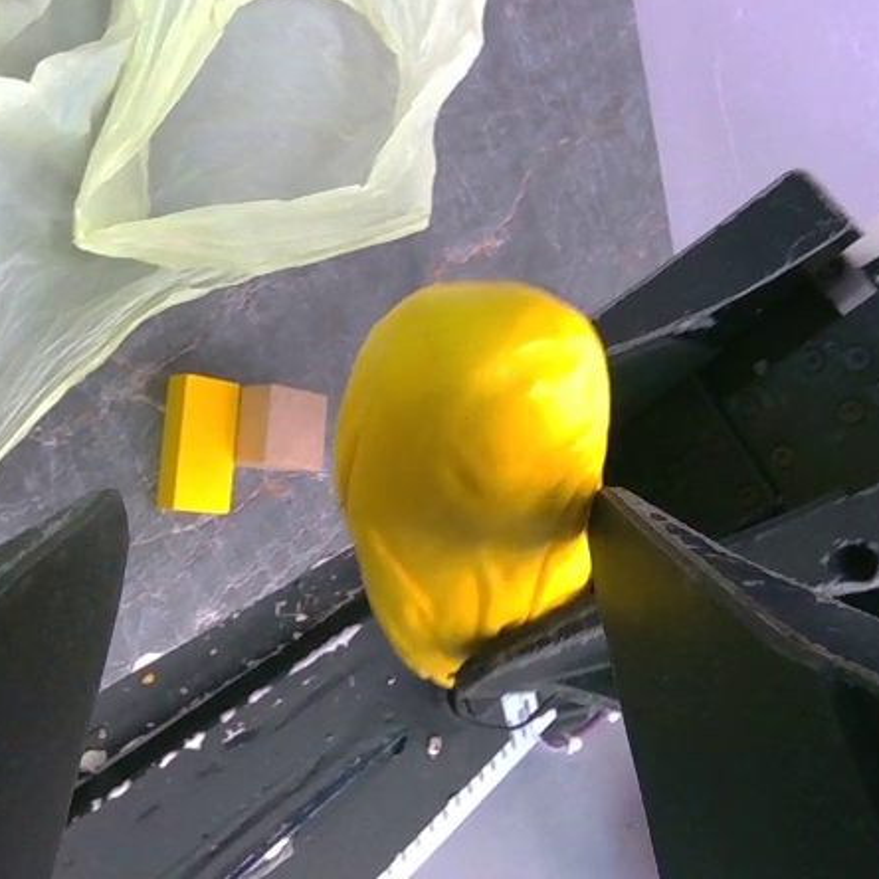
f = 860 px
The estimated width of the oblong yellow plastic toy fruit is 0.043 metres.
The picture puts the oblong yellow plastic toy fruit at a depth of 0.126 metres.
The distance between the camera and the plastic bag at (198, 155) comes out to 0.310 metres.
